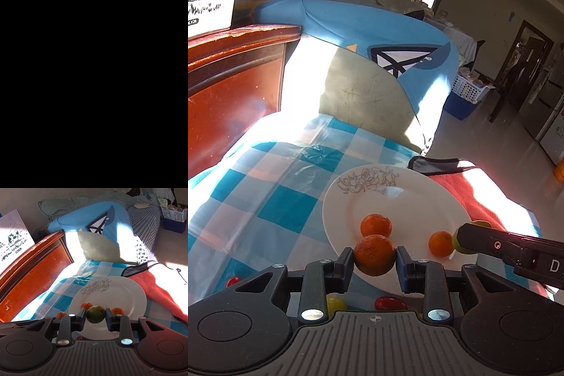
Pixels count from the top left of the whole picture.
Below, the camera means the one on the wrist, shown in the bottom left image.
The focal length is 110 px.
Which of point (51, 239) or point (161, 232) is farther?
point (161, 232)

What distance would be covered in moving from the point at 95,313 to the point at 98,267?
30.5cm

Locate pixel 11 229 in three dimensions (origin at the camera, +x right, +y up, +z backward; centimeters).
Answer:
(-33.3, 21.5, -29.6)

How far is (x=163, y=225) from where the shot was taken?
4.057ft

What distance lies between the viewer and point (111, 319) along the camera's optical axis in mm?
98

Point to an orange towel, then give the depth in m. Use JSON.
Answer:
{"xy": [161, 288], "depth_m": 0.233}

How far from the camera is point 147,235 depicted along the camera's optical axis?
0.56 metres

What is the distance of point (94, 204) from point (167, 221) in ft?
4.86

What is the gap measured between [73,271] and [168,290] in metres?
0.38

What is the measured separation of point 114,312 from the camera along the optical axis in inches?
8.55

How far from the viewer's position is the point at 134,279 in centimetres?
29.5

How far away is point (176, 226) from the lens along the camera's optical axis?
1.05m

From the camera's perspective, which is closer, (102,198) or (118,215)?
(118,215)

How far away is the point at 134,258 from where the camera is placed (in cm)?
38.2

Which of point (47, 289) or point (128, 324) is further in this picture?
point (47, 289)

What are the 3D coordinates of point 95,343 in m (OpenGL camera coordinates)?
(0.001, -0.035, -0.055)

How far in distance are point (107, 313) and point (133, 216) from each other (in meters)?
0.98

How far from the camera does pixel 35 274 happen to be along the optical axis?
386mm

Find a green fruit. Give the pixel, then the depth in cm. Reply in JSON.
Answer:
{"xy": [96, 314], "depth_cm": 13.2}
